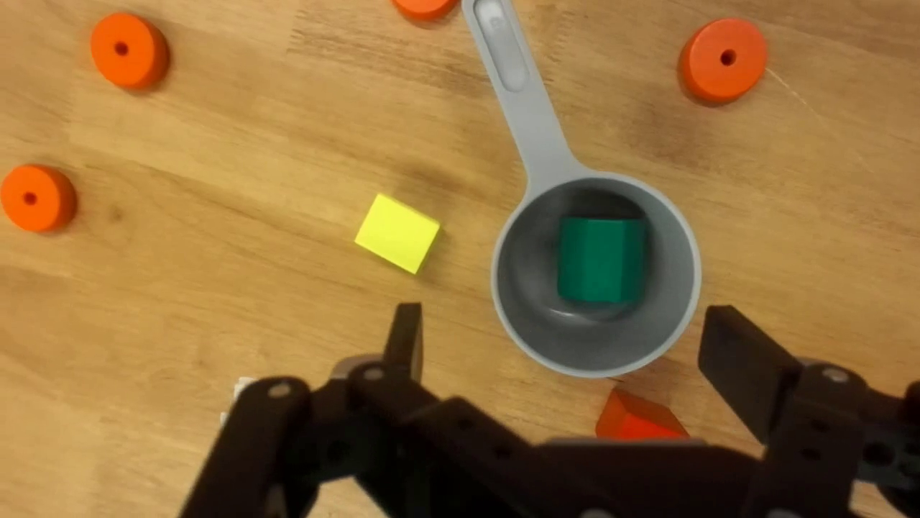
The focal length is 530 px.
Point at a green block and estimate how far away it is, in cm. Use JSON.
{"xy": [601, 243], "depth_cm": 23.3}
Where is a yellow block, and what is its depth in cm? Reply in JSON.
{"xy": [397, 232], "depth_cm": 25.2}
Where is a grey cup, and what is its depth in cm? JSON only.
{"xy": [592, 340], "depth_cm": 25.4}
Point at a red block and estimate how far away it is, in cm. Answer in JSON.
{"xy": [637, 419], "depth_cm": 25.1}
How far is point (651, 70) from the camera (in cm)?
25.9
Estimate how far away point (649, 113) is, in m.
0.262
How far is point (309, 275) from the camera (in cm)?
28.9
